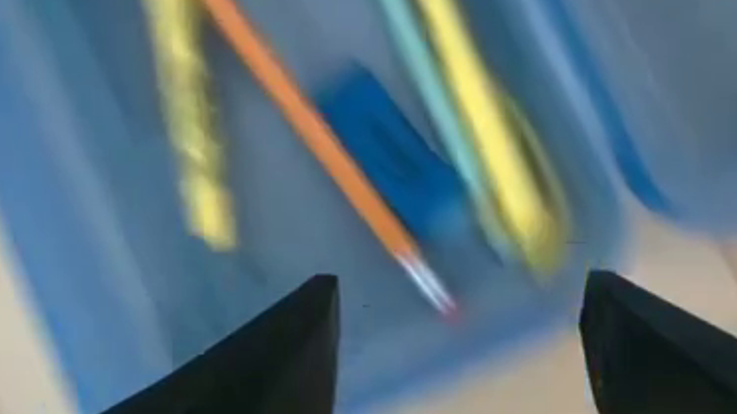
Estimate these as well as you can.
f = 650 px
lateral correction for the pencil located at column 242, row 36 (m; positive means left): 0.056
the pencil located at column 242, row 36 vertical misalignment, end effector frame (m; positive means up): 0.032
